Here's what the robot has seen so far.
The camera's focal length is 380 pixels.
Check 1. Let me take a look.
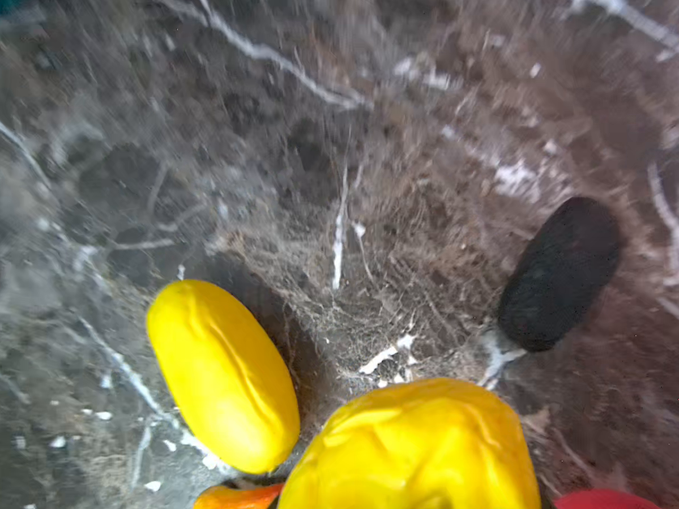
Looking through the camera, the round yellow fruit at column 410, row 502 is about 7.0cm away.
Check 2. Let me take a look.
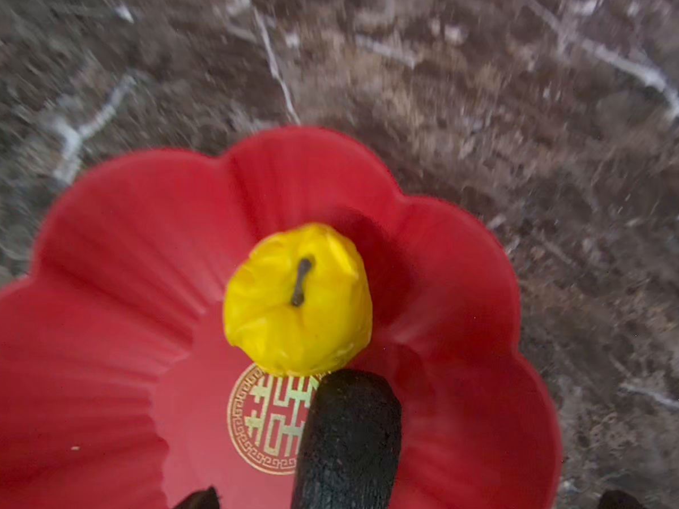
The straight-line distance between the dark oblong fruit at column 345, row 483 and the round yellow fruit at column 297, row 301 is 7.4cm.
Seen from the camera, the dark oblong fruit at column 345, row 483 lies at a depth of 15.4cm.
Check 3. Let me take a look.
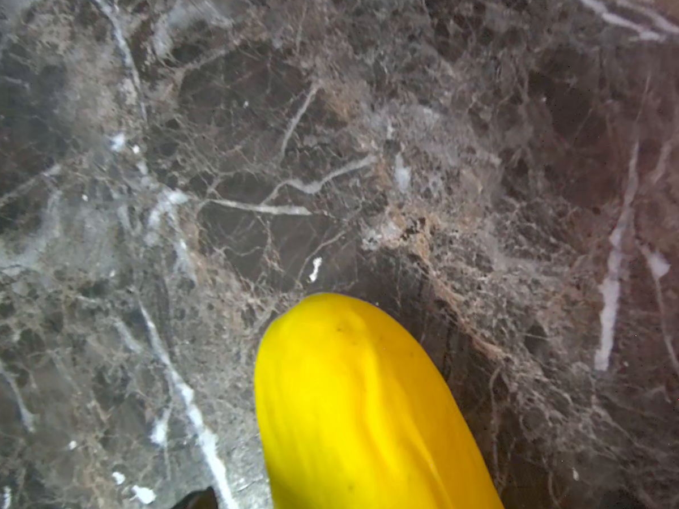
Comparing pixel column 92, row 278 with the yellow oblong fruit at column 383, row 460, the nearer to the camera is the yellow oblong fruit at column 383, row 460.
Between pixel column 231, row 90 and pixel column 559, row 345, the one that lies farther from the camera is pixel column 231, row 90.
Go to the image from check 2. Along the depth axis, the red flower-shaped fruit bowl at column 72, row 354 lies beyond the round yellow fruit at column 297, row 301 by 3.7cm.
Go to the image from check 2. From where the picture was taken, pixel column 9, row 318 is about 18.2cm away.
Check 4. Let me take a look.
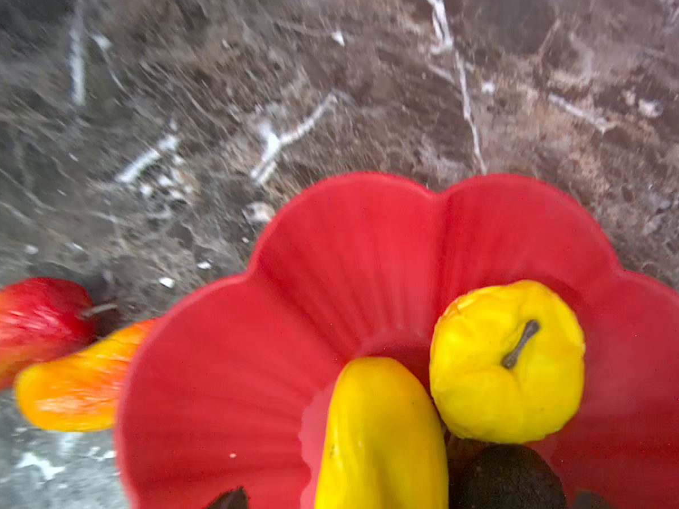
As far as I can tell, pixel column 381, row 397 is 13.4cm from the camera.
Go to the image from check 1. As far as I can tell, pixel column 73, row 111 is 34.1cm from the camera.
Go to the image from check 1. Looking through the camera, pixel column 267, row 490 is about 20.6cm away.
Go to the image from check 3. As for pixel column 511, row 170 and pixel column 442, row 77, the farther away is pixel column 442, row 77.
